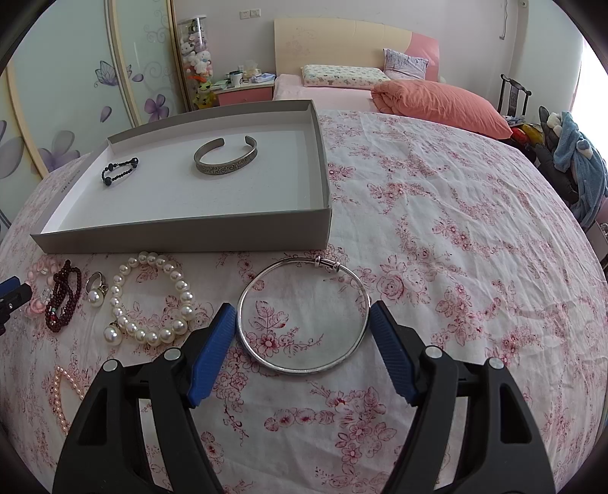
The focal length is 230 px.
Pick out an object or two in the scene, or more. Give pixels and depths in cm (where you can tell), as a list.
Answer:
- thin silver bangle (304,315)
- floral cloth (456,266): 13.8 cm

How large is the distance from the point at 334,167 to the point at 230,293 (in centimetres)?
14.7

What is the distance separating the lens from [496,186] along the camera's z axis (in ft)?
0.67

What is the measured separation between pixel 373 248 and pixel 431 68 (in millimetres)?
2342

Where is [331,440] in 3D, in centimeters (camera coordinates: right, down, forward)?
(1.3, 9.0, 8.0)

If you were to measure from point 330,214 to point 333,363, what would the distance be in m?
0.08

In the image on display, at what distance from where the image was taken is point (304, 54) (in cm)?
145.5

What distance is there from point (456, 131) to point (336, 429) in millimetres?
431

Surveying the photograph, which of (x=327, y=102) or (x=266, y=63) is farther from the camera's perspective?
(x=266, y=63)

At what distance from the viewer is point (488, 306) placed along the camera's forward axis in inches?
4.62

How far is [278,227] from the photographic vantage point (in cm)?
12.8

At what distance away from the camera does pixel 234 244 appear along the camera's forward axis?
13.9 cm

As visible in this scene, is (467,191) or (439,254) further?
(467,191)

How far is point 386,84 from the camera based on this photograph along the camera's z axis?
0.96m

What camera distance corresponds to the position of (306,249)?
0.14 m

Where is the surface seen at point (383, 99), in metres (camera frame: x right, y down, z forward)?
(0.461, -0.841, 1.095)

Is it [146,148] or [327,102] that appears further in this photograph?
[327,102]

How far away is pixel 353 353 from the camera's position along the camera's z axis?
108 mm
